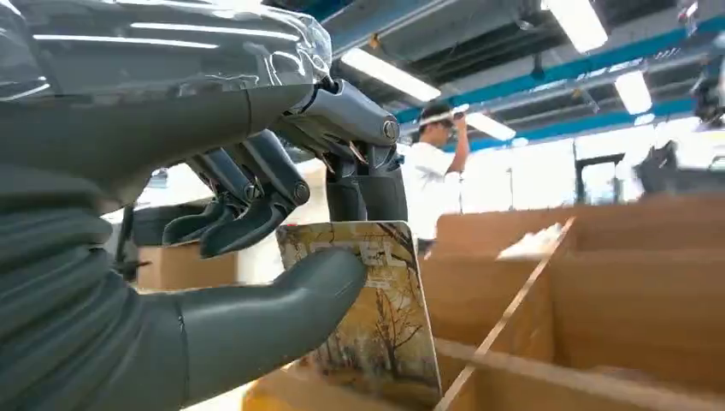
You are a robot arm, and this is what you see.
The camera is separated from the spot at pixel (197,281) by 91 cm.
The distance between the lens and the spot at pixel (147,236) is 91 cm.
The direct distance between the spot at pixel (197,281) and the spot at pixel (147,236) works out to 17 cm.
